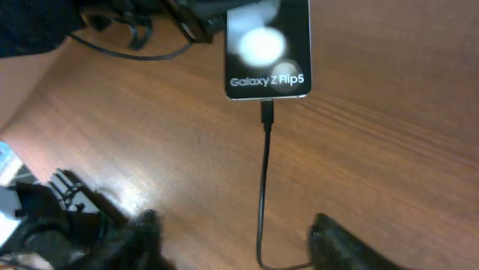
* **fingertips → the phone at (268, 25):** 0.169 meters
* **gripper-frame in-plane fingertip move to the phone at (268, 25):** right: 0.025 meters, then up: 0.070 meters
